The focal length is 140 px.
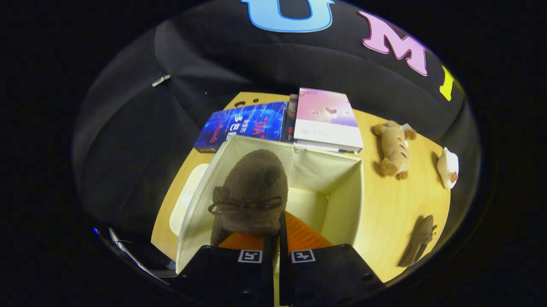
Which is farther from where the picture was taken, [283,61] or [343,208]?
[283,61]

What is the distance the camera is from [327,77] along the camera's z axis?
1.421 feet

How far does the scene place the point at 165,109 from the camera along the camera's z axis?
543 millimetres

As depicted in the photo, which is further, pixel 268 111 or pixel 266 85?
pixel 266 85

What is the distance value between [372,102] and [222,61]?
28.15 inches

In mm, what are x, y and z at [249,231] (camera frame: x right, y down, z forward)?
(-22, 67, 97)

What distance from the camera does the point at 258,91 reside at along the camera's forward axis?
0.611 m

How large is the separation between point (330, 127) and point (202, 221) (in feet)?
1.031

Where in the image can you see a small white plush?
[448,168]

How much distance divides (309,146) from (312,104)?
0.506ft

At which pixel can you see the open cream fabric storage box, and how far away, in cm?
[342, 192], 22.0 cm

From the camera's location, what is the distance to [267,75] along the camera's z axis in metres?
0.507

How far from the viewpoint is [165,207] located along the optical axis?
0.292 meters

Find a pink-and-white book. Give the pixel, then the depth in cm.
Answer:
(327, 120), 30.9 cm

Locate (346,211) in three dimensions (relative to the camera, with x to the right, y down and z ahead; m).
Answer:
(0.101, 0.087, 0.173)

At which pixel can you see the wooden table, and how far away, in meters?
(385, 221), 0.241 meters

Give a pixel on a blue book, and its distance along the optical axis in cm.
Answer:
[244, 125], 36.6 cm

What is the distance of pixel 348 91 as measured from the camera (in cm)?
45.4

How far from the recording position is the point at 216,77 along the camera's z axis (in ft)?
1.830

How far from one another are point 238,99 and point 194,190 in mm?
501

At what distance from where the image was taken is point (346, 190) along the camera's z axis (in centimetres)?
20.0

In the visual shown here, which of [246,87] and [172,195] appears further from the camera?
[246,87]

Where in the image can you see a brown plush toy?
(393,149)
